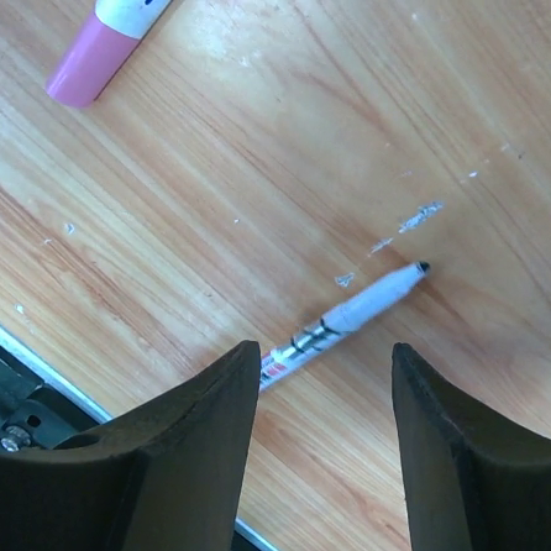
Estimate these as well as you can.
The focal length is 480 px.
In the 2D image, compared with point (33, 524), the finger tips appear higher.
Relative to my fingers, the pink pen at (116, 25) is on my left.
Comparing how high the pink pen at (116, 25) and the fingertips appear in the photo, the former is higher.
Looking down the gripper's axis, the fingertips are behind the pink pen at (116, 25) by 47 millimetres.
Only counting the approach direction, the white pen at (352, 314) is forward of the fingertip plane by 12 millimetres.
